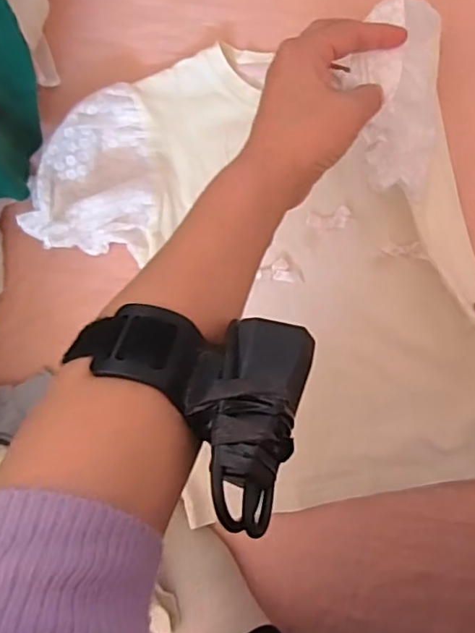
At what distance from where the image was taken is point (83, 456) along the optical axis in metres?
0.217

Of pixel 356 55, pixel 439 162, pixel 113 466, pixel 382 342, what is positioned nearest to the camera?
pixel 113 466

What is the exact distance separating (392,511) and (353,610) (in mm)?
96

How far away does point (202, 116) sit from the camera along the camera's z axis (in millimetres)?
482

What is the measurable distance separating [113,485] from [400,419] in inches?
12.38

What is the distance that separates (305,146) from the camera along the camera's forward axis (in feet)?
1.008

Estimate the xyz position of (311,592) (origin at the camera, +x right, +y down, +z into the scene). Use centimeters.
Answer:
(6.8, 24.4, 49.8)

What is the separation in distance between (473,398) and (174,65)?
1.240ft

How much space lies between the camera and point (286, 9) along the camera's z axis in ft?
1.563

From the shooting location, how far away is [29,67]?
1.424 ft

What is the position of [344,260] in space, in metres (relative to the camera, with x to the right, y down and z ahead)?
(0.094, -0.049, 0.475)

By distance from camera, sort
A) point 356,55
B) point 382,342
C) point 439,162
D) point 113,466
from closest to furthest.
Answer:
point 113,466 < point 356,55 < point 439,162 < point 382,342

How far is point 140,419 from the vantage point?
0.748 feet

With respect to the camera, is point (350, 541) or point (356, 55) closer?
point (356, 55)

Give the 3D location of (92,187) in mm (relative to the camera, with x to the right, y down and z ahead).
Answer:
(-119, -110, 502)

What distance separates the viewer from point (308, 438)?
487 millimetres

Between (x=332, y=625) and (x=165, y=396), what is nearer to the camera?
(x=165, y=396)

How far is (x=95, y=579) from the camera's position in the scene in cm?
20.4

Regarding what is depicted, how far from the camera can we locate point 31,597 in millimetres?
190

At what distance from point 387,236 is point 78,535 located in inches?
13.74

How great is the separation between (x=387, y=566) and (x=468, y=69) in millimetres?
440

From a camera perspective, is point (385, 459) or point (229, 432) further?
point (385, 459)

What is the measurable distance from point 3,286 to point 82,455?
349 millimetres
